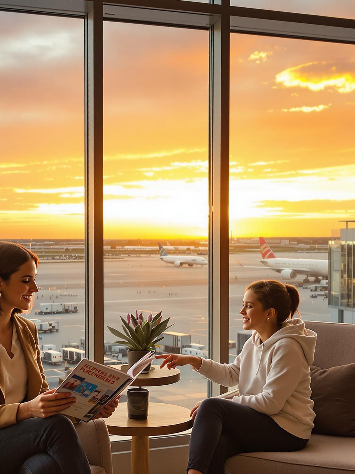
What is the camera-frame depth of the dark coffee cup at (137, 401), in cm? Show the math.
Edges: (138, 386), (138, 420)
Physical size parallel to the image plane ≈ 13.7 cm
Apparent size = 420 − 386 = 34 px
Focal length ≈ 650 px
Depth = focal length × physical size ÷ apparent size = 650 × 13.7 ÷ 34 = 261.9 cm
